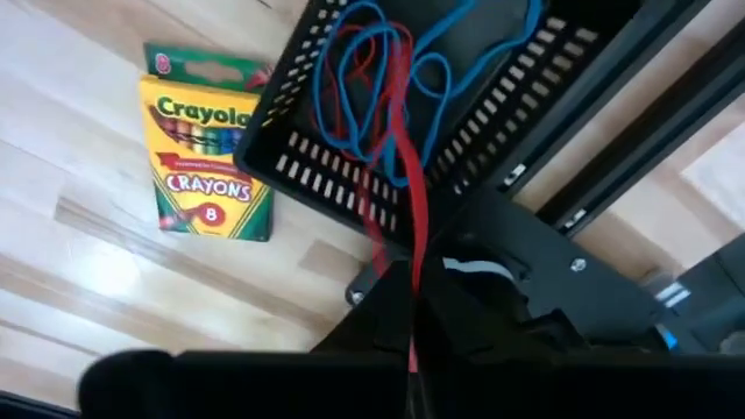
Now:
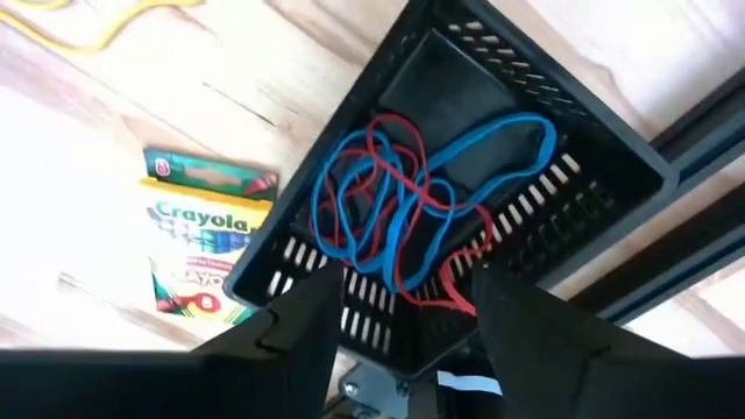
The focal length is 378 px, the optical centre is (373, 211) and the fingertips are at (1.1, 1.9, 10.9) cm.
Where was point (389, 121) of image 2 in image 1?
out of view
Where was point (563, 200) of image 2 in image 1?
[551, 55]
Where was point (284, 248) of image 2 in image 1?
[288, 138]
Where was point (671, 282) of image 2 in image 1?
[650, 152]
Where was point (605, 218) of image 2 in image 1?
[591, 52]
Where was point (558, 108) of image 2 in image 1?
out of view
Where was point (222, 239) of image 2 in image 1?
[226, 137]
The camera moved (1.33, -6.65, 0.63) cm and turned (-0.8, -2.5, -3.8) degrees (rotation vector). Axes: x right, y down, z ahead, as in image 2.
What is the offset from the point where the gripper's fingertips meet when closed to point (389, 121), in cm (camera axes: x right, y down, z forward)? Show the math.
In image 1: out of view, so can't triangulate
Depth by eye ≈ 17.9 cm
Right of the camera = (x - centre x) * depth / focal length = (389 - 373) * 17.9 / 378 = 0.8 cm
Down from the camera = (y - centre y) * depth / focal length = (121 - 211) * 17.9 / 378 = -4.3 cm
Offset = (right, down, depth) - fingertips = (0.8, -4.3, 17.9) - (1.1, 1.9, 10.9) = (-0.3, -6.2, 7.0) cm
Would closing now pinch that exact spot? no
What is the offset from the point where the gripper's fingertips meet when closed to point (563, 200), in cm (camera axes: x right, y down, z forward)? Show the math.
In image 1: (551, 55)
Lens distortion: small
Without the rotation = (551, 55) rotated by (0.8, 2.5, 3.8) degrees = (583, 58)
Disparity in y = 58 - 200 = -142 px
Pixels from centre = 58 - 211 = -153 px
Depth = (focal length * move down - pixels from centre * move ahead) / disparity = (378 * (-6.65) - (-153) * 0.63) / (-142) = (-2513.7 - (-96.39)) / (-142) = -2417.31 / (-142) = 17.0 cm
Right of the camera = (x - centre x) * depth / focal length = (563 - 373) * 17.0 / 378 = 8.5 cm
Down from the camera = (y - centre y) * depth / focal length = (200 - 211) * 17.0 / 378 = -0.5 cm
Offset = (right, down, depth) - fingertips = (8.5, -0.5, 17.0) - (1.1, 1.9, 10.9) = (7.4, -2.4, 6.1) cm
Would closing now pinch that exact spot? no
